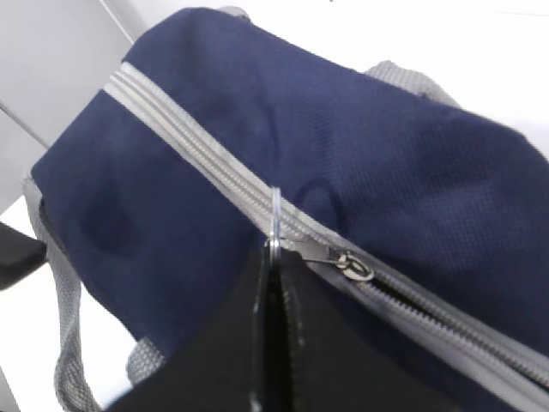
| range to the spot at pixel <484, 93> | 16.0 inches. |
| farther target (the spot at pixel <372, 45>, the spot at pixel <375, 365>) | The spot at pixel <372, 45>. |
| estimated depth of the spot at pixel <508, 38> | 17.3 inches. |
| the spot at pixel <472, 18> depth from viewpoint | 18.9 inches. |
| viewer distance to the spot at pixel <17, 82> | 41.2 inches. |
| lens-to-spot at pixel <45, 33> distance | 42.3 inches. |
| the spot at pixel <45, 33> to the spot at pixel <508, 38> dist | 42.0 inches. |
